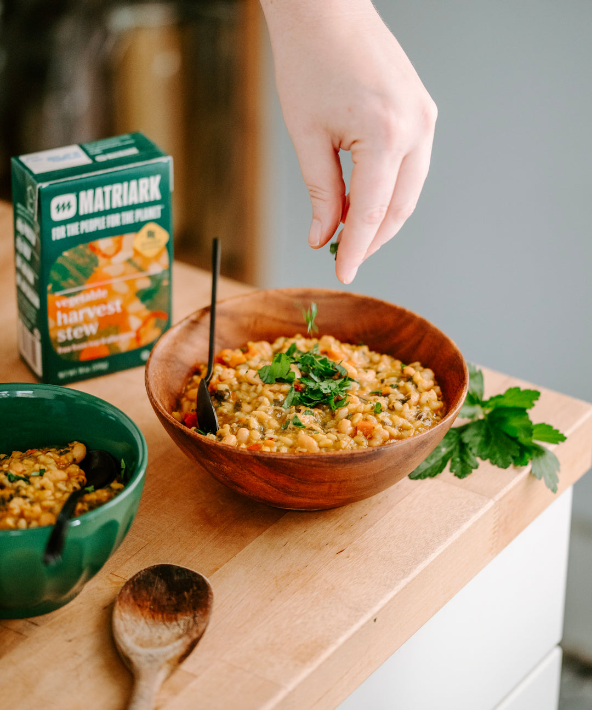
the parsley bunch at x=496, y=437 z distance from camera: 0.733 metres
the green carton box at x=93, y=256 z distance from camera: 0.759 metres
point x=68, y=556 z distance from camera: 0.563 metres
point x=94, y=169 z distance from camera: 0.741 metres
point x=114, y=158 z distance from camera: 0.755 metres
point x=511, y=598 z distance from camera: 0.748 metres
